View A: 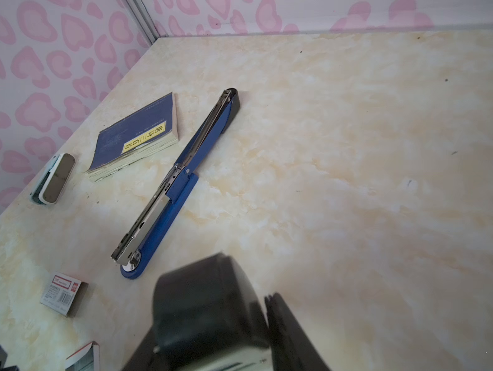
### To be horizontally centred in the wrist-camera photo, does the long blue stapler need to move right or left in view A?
right

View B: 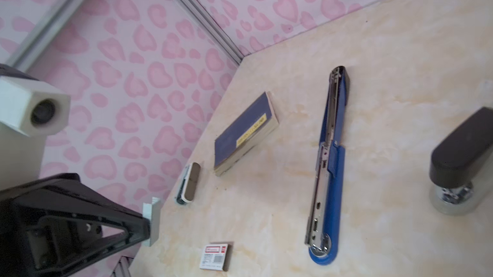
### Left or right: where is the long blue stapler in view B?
right

